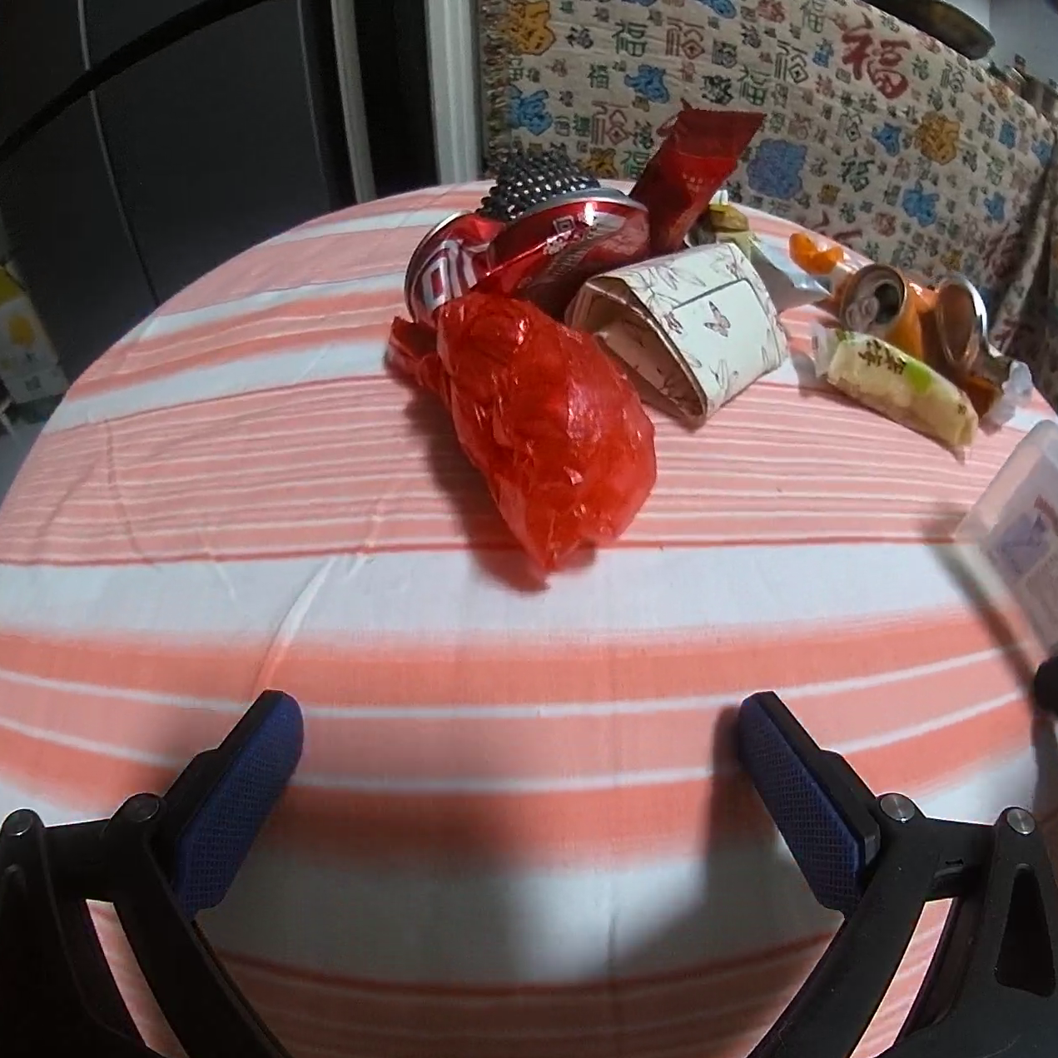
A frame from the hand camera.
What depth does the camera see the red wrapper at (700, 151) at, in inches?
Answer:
5 in
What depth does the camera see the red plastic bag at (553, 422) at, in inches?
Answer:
5 in
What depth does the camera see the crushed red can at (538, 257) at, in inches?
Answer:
6 in
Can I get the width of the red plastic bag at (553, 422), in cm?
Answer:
5 cm
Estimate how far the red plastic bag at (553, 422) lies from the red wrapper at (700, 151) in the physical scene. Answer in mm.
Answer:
126 mm
